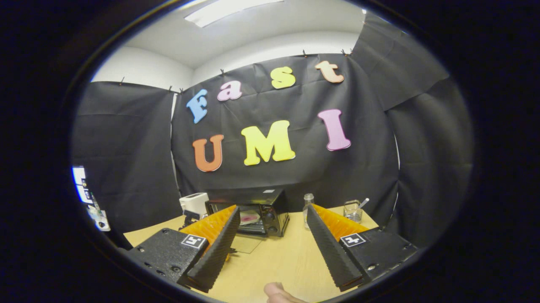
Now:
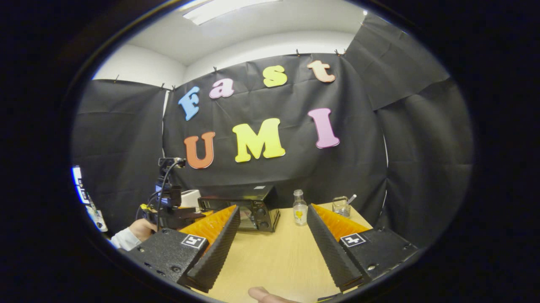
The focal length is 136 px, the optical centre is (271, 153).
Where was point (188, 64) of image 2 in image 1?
[195, 67]
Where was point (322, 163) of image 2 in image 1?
[333, 165]
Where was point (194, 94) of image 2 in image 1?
[202, 97]
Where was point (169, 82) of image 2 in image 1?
[177, 85]
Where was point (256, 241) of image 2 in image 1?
[264, 246]
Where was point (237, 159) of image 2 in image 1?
[246, 162]
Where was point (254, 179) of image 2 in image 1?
[263, 183]
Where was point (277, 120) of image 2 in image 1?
[287, 122]
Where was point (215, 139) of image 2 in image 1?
[223, 142]
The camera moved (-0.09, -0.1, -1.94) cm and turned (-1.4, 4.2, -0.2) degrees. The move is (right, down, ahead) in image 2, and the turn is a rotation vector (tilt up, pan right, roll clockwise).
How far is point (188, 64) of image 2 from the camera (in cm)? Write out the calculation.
Match in image 1: (195, 67)
Lens distortion: too large to triangulate
Depth ≈ 144.8 cm
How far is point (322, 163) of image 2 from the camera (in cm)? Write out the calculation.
Match in image 1: (333, 165)
Lens distortion: small
Without the rotation = (333, 165) rotated by (1.4, -4.2, 0.2) degrees = (321, 162)
Disparity in x = 321 − 322 = -1 px, too small to triangulate
Depth ≈ 83.8 cm
